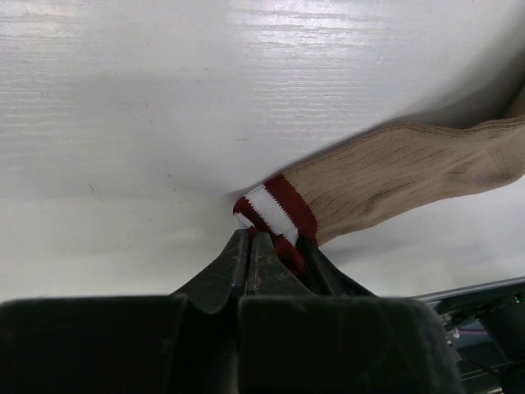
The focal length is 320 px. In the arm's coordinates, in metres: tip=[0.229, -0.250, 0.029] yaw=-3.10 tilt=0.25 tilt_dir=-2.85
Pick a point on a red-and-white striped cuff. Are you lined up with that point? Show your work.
Red-and-white striped cuff: at (274, 208)
Spot straight below the gripper: (248, 222)
Offset right in the picture ≈ 0.013 m
Offset up in the picture ≈ 0.005 m
Picture right, in the arm's axes = (cos(yaw), sin(yaw)) = (cos(-3.10), sin(-3.10)) = (-0.999, -0.042)
Picture up, in the arm's axes = (-sin(yaw), cos(yaw)) = (0.042, -0.999)
Move = offset right × picture right + offset up × picture up = 0.013 × (-0.999, -0.042) + 0.005 × (0.042, -0.999) = (-0.013, -0.006) m
Target = tip + move = (0.229, -0.250) + (-0.013, -0.006) = (0.216, -0.256) m
Distance to move = √((-0.013)² + (-0.006)²) = 0.014 m
Lined up (within 0.02 m)? 0.014 < 0.02, so yes
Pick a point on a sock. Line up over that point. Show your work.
Sock: at (392, 170)
Spot straight below the gripper: (248, 222)
Offset right in the picture ≈ 0.071 m
Offset up in the picture ≈ 0.018 m
Picture right, in the arm's axes = (cos(yaw), sin(yaw)) = (cos(-3.10), sin(-3.10)) = (-0.999, -0.042)
Picture up, in the arm's axes = (-sin(yaw), cos(yaw)) = (0.042, -0.999)
Move = offset right × picture right + offset up × picture up = 0.071 × (-0.999, -0.042) + 0.018 × (0.042, -0.999) = (-0.070, -0.021) m
Target = tip + move = (0.229, -0.250) + (-0.070, -0.021) = (0.159, -0.271) m
Distance to move = √((-0.070)² + (-0.021)²) = 0.073 m
Already lined up (within 0.02 m)? 0.073 ≥ 0.02, so no
